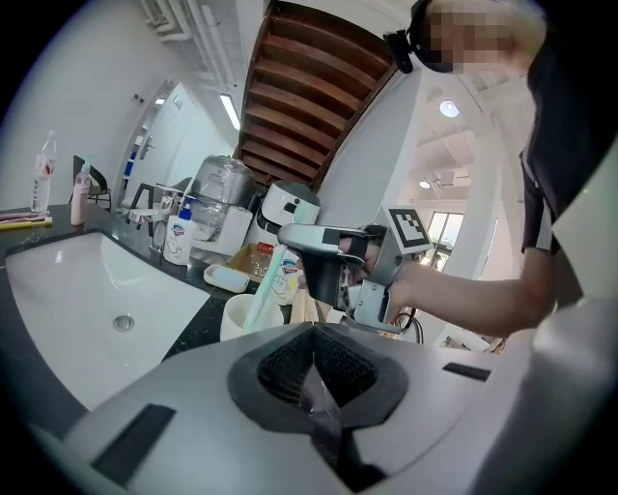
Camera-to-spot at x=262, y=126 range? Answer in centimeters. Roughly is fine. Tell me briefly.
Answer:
Its depth is about 154 centimetres.
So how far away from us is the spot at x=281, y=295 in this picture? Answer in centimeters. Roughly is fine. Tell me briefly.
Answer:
That's 34 centimetres.
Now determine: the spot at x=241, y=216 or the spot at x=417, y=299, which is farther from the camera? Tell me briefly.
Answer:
The spot at x=241, y=216, I'd say.
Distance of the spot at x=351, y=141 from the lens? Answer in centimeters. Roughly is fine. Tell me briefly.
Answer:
About 159 centimetres.
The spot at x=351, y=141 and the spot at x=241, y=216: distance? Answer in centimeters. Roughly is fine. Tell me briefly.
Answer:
roughly 166 centimetres
